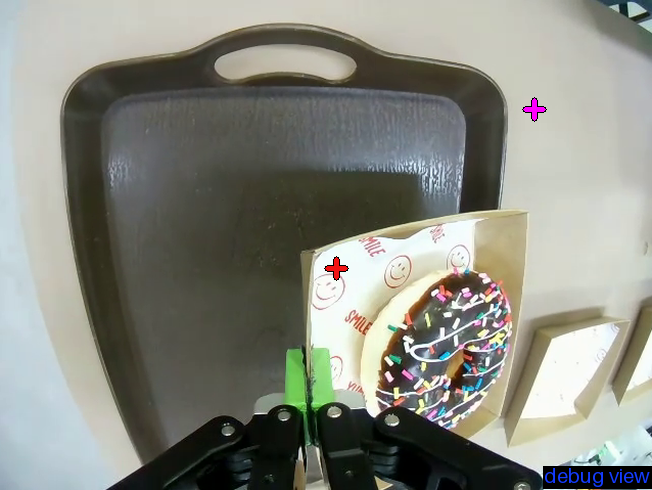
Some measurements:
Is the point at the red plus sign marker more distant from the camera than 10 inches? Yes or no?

No.

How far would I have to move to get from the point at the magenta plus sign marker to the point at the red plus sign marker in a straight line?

The straight-line distance between the point at the magenta plus sign marker and the point at the red plus sign marker is 8.8 inches.

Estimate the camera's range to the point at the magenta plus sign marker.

Along the camera's viewing axis, the point at the magenta plus sign marker is 9.9 inches out.

